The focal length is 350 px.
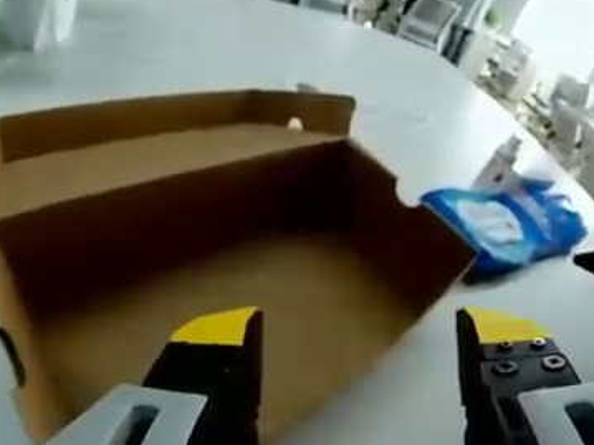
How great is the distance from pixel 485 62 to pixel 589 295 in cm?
440.0

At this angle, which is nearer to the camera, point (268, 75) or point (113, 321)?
point (113, 321)

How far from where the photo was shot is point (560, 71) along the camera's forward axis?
3.55m

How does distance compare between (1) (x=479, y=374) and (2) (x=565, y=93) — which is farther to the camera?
(2) (x=565, y=93)

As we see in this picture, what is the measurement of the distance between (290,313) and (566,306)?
1.181ft

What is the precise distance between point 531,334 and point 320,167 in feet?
0.79

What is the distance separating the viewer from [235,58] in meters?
0.54

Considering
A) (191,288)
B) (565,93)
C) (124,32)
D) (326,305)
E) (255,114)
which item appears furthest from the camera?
(565,93)

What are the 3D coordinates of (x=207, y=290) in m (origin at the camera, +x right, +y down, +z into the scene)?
(-0.068, 0.052, 0.258)

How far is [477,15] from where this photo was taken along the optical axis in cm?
279.3

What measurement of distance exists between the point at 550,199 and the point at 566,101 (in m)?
4.10

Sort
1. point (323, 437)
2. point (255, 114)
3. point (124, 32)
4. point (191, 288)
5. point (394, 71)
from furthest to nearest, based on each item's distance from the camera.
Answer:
point (394, 71), point (124, 32), point (255, 114), point (191, 288), point (323, 437)

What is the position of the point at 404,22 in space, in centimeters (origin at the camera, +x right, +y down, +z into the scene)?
(90.7, -174.8, 260.5)

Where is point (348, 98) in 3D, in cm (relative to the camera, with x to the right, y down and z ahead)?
(4.5, -11.1, 29.8)

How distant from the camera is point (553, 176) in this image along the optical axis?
0.64 meters

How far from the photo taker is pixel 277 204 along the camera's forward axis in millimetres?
300

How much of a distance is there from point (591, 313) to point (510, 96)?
4.47 metres

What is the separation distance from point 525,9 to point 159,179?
6.21 metres

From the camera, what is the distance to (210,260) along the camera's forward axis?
10.83 inches

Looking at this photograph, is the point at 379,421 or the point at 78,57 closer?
the point at 379,421

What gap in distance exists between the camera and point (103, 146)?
280 millimetres

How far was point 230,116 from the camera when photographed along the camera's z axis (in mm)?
373

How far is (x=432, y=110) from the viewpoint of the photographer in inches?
25.82
